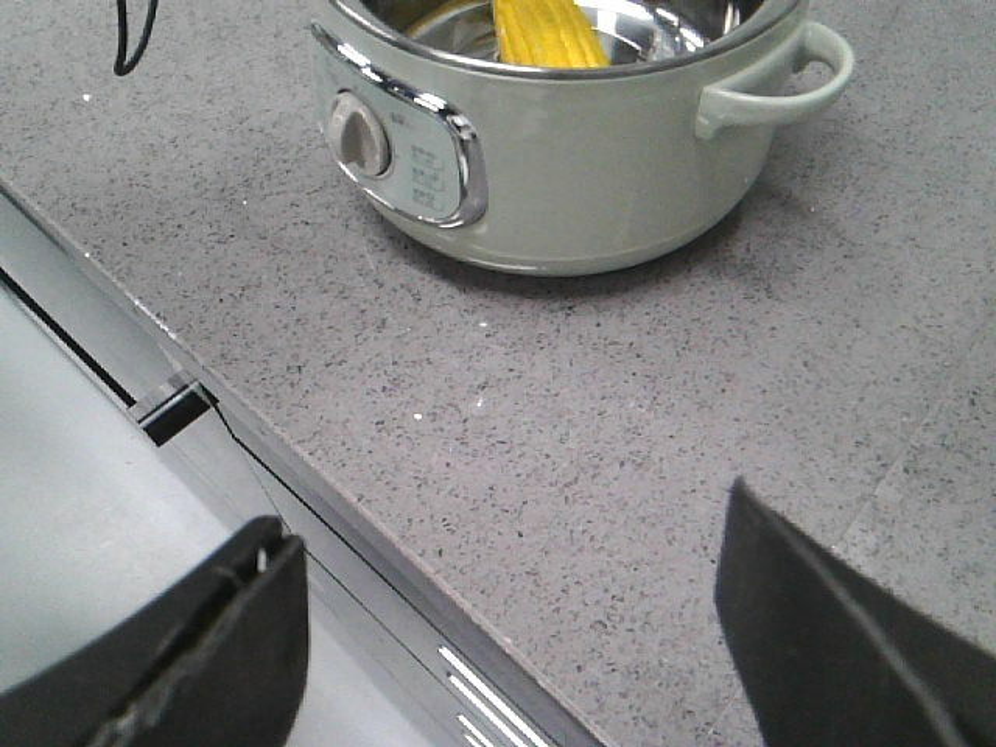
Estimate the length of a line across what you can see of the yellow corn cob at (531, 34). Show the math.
Real span ≈ 5.3 cm
Edge pixels: (497, 34), (595, 34)
Span in the image = 595 - 497 = 98 px
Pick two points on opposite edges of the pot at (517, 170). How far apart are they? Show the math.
Real span ≈ 20.8 cm
Edge pixels: (327, 137), (771, 137)
Span in the image = 771 - 327 = 444 px
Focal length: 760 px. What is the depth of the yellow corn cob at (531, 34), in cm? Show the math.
Distance from the camera = focal length * real span / span in the image = 760 * 5.3 / 98 = 41.1 cm
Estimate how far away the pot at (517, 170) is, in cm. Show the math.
Distance from the camera = focal length * real span / span in the image = 760 * 20.8 / 444 = 35.6 cm
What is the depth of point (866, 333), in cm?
38.9
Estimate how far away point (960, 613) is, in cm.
30.7
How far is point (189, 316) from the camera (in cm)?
40.0
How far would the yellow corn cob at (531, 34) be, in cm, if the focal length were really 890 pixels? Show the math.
Distance from the camera = focal length * real span / span in the image = 890 * 5.3 / 98 = 48.1 cm
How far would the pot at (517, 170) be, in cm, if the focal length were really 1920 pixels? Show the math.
Distance from the camera = focal length * real span / span in the image = 1920 * 20.8 / 444 = 89.9 cm
